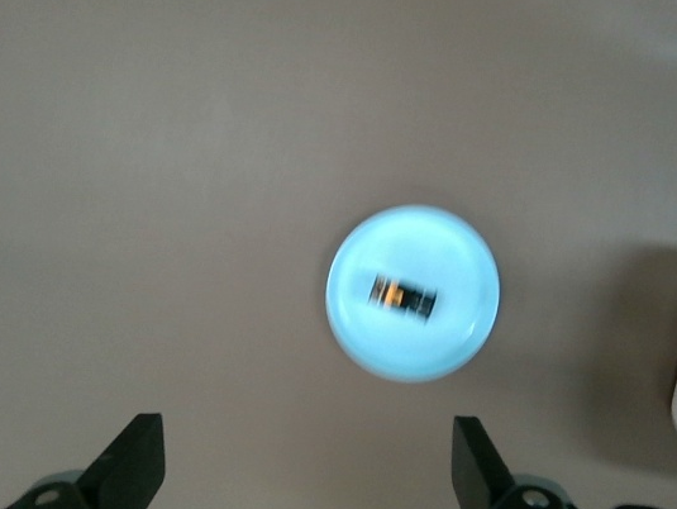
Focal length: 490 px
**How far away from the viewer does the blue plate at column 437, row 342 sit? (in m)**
0.543

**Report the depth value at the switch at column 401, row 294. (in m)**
0.541

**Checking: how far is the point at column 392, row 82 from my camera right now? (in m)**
0.531

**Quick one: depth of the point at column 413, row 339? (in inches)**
21.5

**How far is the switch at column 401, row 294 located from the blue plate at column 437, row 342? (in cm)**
6.7

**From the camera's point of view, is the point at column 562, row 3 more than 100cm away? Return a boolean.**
false

